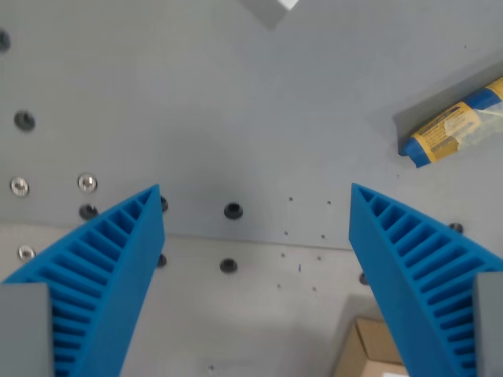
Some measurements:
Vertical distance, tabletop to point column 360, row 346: 0.039 metres
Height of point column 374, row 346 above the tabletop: 0.042 metres
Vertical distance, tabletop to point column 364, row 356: 0.052 metres
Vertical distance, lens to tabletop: 0.404 metres
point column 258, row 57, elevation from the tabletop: 0.000 metres
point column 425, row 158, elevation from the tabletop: 0.029 metres
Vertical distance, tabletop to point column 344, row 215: 0.000 metres
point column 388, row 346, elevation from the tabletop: 0.039 metres
